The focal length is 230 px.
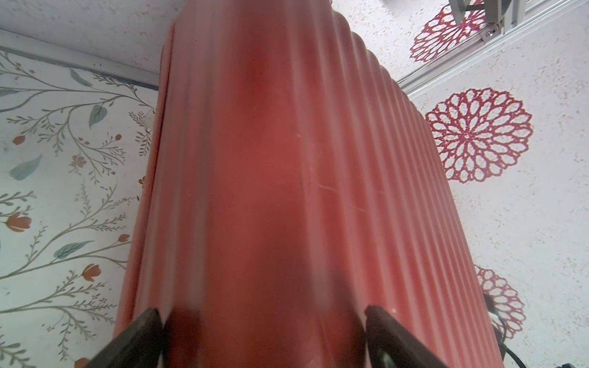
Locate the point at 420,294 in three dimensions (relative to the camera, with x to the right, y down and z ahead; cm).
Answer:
(8.2, 6.9, 16.0)

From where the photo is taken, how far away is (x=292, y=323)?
0.08 metres

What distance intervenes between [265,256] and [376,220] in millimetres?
84

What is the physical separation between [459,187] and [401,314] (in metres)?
0.60

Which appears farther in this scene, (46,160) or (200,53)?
(46,160)

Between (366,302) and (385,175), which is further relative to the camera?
(385,175)

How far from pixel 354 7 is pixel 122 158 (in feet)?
1.29

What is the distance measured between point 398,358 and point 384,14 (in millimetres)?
475

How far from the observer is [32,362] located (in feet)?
0.53

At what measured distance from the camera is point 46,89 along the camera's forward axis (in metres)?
0.23

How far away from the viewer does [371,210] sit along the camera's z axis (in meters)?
0.14

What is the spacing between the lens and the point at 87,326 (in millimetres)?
191

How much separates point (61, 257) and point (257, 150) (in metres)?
0.24

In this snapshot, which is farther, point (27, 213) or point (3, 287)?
point (27, 213)

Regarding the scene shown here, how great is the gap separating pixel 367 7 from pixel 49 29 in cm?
42.9

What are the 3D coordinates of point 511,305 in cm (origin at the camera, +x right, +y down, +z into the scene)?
(47.9, 25.5, 56.4)

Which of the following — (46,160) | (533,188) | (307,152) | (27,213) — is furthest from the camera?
(533,188)

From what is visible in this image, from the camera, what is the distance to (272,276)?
0.08m

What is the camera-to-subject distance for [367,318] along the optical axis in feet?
0.32

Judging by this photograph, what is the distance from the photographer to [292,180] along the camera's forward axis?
96mm

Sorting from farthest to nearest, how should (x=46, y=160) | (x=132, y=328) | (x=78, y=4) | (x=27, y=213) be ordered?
(x=78, y=4) → (x=46, y=160) → (x=27, y=213) → (x=132, y=328)

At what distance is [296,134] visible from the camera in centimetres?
10.6

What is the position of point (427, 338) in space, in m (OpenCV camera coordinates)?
(0.081, 0.090, 0.150)
